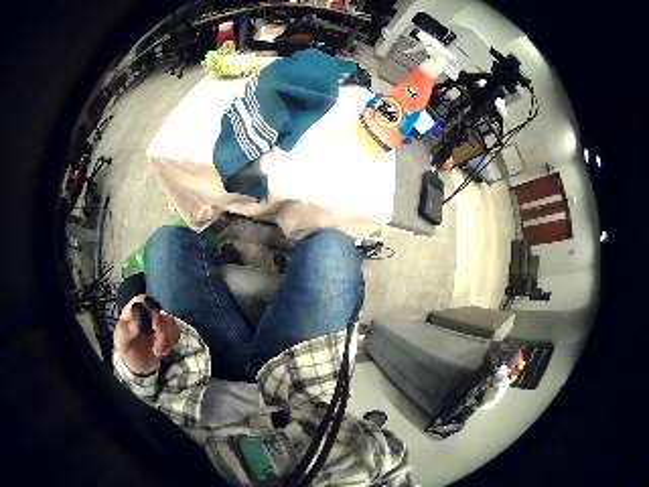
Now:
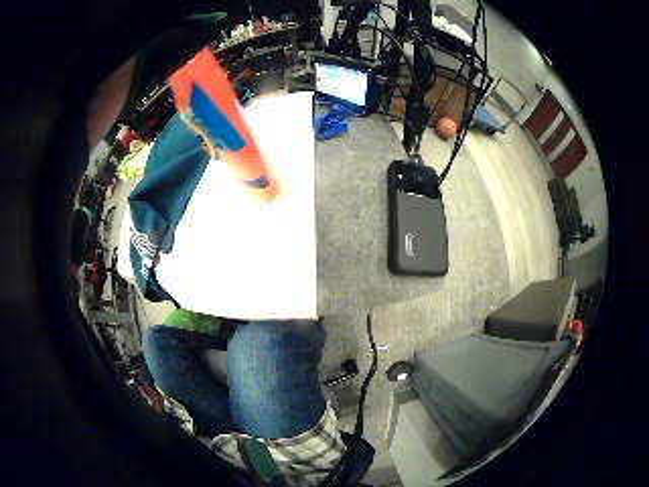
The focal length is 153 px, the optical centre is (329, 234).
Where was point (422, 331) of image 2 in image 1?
[382, 303]
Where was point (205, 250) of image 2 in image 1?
[324, 167]
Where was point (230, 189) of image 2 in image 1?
[346, 139]
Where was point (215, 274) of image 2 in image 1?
[331, 185]
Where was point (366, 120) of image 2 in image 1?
[417, 141]
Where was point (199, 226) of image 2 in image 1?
[318, 150]
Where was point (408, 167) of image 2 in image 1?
[433, 176]
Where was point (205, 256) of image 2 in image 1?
[323, 171]
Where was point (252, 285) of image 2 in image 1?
[359, 199]
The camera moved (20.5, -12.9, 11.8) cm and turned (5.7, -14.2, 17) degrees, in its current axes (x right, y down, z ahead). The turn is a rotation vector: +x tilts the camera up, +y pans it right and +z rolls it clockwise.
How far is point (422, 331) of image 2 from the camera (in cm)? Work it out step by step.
In image 1: (382, 303)
Lens distortion: too large to triangulate
Depth by eye ≈ 69.4 cm
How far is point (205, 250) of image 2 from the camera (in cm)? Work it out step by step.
In image 1: (324, 167)
Lens distortion: too large to triangulate
Depth by eye ≈ 18.1 cm
